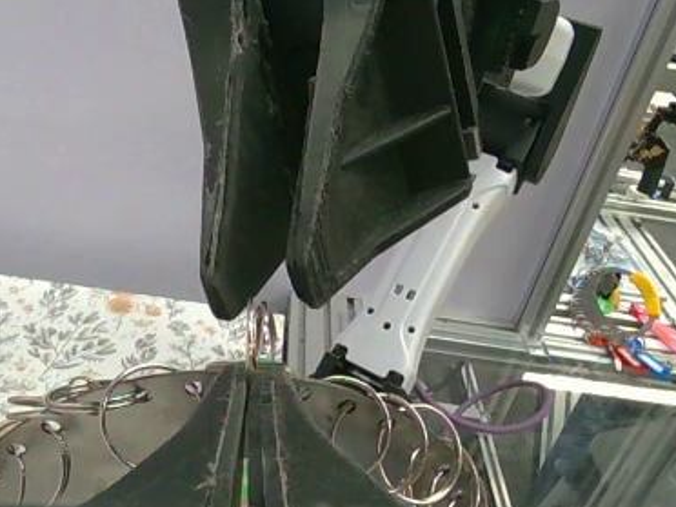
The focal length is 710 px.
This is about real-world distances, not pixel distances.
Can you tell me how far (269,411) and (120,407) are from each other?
1.86 inches

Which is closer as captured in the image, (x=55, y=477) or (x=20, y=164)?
(x=55, y=477)

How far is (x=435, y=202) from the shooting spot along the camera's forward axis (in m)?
0.20

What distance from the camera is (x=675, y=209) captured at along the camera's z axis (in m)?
1.31

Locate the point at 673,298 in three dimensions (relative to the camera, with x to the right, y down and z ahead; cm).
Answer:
(47.5, 6.7, 105.6)

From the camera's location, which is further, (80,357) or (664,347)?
(664,347)

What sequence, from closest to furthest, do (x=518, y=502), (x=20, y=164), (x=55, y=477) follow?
(x=55, y=477) → (x=518, y=502) → (x=20, y=164)

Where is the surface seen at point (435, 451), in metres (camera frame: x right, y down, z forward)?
(0.021, 0.044, 0.159)

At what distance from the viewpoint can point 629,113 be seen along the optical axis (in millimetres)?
763

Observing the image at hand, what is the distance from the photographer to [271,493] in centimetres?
8.0

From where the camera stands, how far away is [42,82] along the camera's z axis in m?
0.73

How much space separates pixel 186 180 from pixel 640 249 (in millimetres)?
757

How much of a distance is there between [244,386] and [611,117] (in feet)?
2.36

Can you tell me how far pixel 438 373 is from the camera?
0.81 meters

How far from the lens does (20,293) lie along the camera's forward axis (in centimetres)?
77.0

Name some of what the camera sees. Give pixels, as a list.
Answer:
- ring (66,475)

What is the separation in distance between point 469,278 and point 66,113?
19.87 inches

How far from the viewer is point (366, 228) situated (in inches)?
6.86
